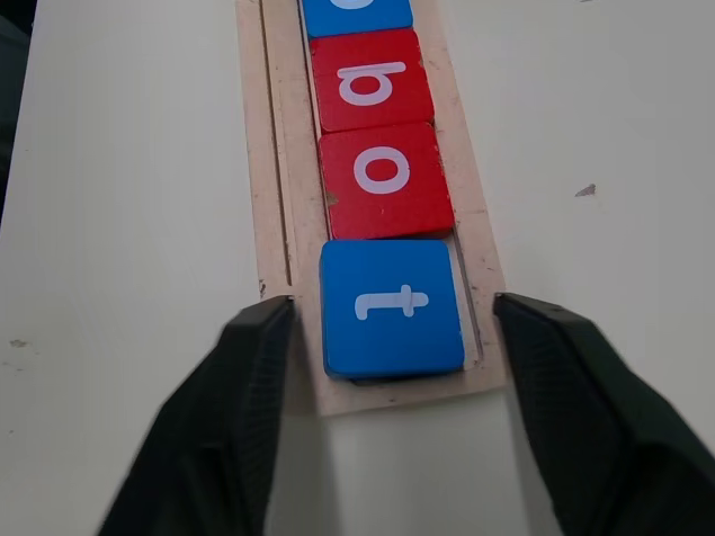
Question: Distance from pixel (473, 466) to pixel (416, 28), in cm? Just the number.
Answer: 12.2

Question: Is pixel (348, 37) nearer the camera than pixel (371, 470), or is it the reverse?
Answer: pixel (371, 470)

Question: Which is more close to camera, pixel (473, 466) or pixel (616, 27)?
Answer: pixel (473, 466)

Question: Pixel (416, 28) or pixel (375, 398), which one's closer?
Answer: pixel (375, 398)

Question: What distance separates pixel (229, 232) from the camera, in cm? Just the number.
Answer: 12.1

